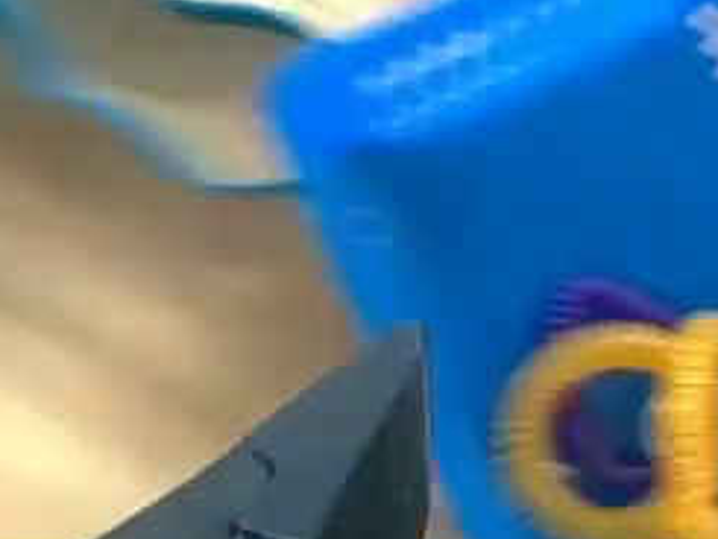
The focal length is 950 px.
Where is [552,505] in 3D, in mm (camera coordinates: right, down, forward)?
(43, 51, 207)

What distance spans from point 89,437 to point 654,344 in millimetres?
129

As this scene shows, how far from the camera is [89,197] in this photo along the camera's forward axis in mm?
232

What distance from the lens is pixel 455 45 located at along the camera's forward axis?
0.189m

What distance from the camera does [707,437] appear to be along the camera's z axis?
194 mm

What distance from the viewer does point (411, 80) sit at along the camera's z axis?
0.642ft

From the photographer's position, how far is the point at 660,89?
0.225 meters

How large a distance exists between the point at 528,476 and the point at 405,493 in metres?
0.129

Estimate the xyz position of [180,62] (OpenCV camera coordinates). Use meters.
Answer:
(-0.042, -0.050, 0.232)

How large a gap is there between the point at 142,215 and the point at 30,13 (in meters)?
0.055

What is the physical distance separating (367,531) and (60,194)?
175 millimetres

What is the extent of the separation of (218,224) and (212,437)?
0.049 m

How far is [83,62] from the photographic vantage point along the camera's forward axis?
0.763ft

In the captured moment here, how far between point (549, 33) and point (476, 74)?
0.061 feet

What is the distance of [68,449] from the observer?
0.230 metres

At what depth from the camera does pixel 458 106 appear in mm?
219

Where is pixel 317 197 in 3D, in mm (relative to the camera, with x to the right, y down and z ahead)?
(-7, -13, 175)

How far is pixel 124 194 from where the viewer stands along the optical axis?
23.2 centimetres
